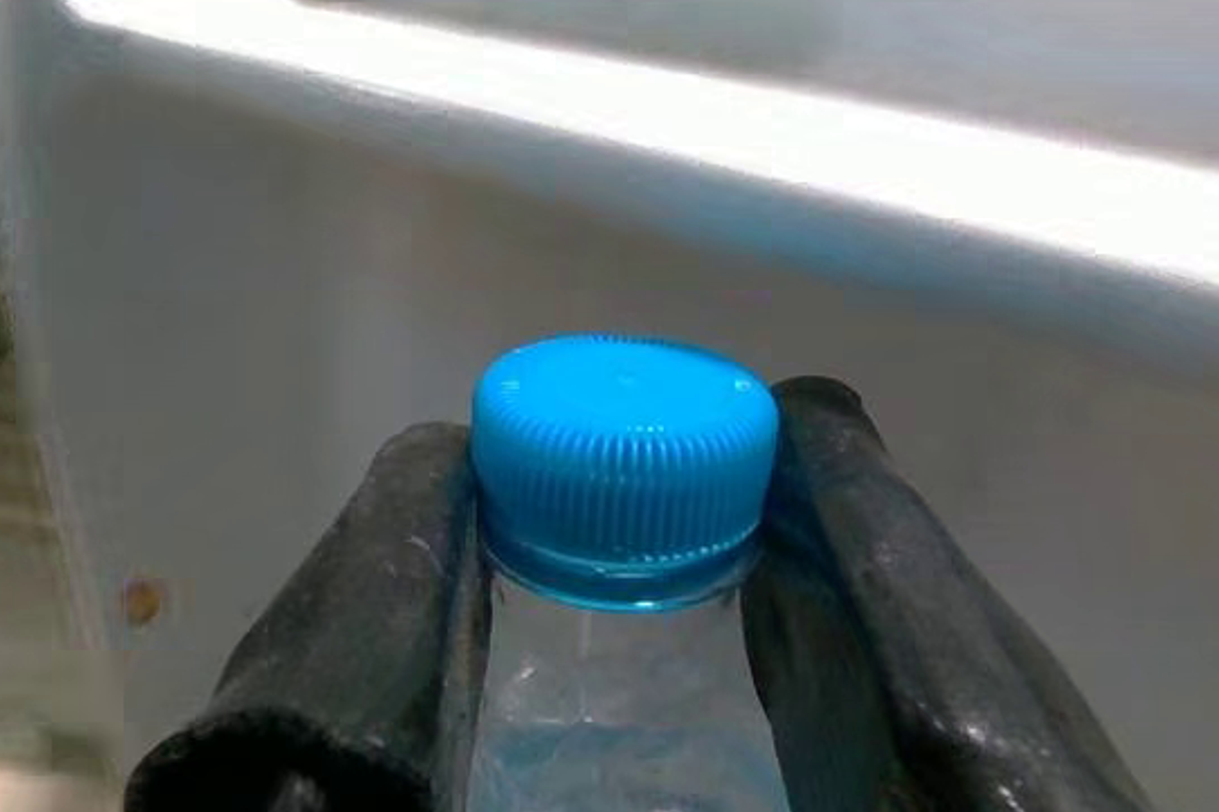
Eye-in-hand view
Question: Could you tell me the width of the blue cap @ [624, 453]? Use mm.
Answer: I'd say 26 millimeters.

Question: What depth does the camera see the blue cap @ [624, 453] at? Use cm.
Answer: The blue cap @ [624, 453] sits about 7.3 centimeters away.

